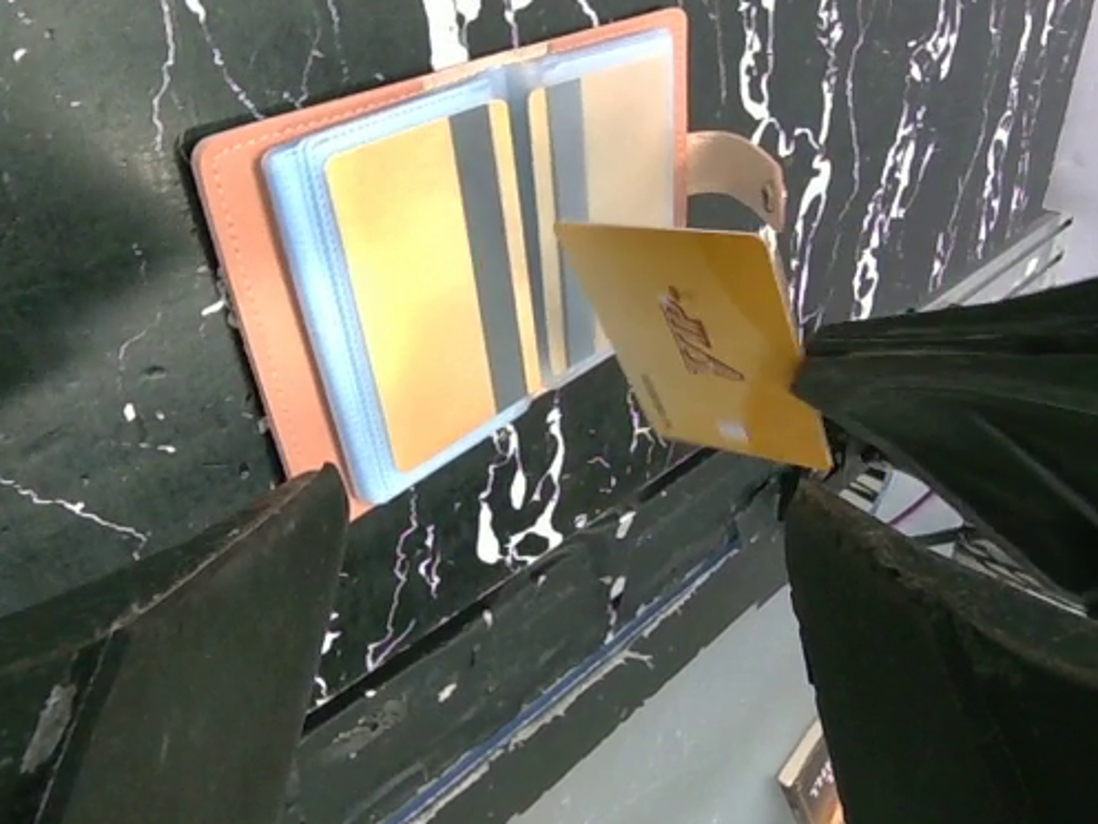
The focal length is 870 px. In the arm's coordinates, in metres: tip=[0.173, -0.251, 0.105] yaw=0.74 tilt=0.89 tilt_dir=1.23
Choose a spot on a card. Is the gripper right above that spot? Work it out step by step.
Card: pixel (689, 342)
Going straight down, the gripper lands at: (291, 342)
Offset right in the image ≈ 0.067 m
Offset up in the image ≈ -0.003 m
Image right, in the arm's axes = (cos(yaw), sin(yaw)) = (cos(0.74), sin(0.74)) = (0.738, 0.674)
Image up, in the arm's axes = (-sin(yaw), cos(yaw)) = (-0.674, 0.738)
Move = offset right × image right + offset up × image up = 0.067 × (0.738, 0.674) + (-0.003) × (-0.674, 0.738) = (0.051, 0.043) m
Target = tip + move = (0.173, -0.251) + (0.051, 0.043) = (0.224, -0.208) m
Distance to move = √(0.051² + 0.043²) = 0.067 m
Lined up (within 0.02 m)? 0.067 ≥ 0.02, so no
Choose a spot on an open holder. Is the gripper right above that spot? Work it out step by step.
Open holder: pixel (242, 289)
Going straight down, the gripper lands at: (291, 342)
Offset right in the image ≈ -0.009 m
Offset up in the image ≈ 0.016 m
Image right, in the arm's axes = (cos(yaw), sin(yaw)) = (cos(0.74), sin(0.74)) = (0.738, 0.674)
Image up, in the arm's axes = (-sin(yaw), cos(yaw)) = (-0.674, 0.738)
Move = offset right × image right + offset up × image up = -0.009 × (0.738, 0.674) + 0.016 × (-0.674, 0.738) = (-0.017, 0.006) m
Target = tip + move = (0.173, -0.251) + (-0.017, 0.006) = (0.156, -0.245) m
Distance to move = √((-0.017)² + 0.006²) = 0.018 m
Lined up (within 0.02 m)? 0.018 < 0.02, so yes
